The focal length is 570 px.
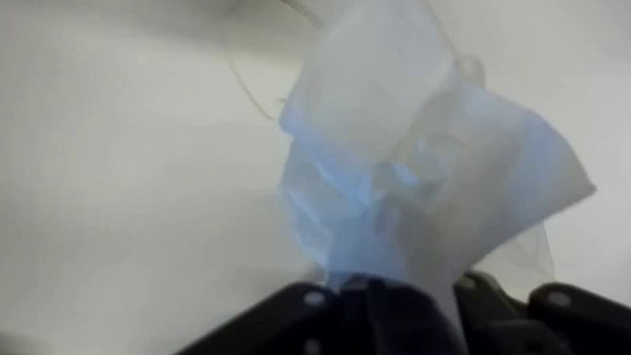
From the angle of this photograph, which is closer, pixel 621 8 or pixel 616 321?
pixel 616 321

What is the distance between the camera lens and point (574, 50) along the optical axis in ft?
1.194

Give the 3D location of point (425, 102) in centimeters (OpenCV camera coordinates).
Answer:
(2.8, -1.9, 15.0)

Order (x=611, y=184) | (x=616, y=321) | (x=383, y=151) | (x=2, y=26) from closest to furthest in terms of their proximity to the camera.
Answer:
(x=616, y=321)
(x=383, y=151)
(x=2, y=26)
(x=611, y=184)

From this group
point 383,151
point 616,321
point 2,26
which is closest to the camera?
point 616,321

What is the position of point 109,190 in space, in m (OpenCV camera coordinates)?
(-0.138, 0.009, 0.375)

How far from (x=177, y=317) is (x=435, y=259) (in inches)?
12.25

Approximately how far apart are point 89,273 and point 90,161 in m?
0.083

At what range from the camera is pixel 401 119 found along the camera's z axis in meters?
0.150

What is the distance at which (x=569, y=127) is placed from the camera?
37.8 cm

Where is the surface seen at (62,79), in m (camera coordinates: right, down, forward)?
(-0.159, -0.061, 0.353)

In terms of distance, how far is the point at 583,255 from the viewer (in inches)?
16.00

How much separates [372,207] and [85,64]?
0.892 ft

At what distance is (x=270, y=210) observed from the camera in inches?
15.18

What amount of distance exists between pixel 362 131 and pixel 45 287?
1.080 feet

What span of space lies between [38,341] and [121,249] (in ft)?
0.325

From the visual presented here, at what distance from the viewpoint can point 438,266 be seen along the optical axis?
0.133m

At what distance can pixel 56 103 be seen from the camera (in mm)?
357

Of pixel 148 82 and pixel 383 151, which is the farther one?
pixel 148 82

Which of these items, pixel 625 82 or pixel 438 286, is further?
pixel 625 82

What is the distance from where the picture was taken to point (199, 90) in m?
0.359

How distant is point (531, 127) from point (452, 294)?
0.159ft

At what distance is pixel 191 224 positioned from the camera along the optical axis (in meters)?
0.386
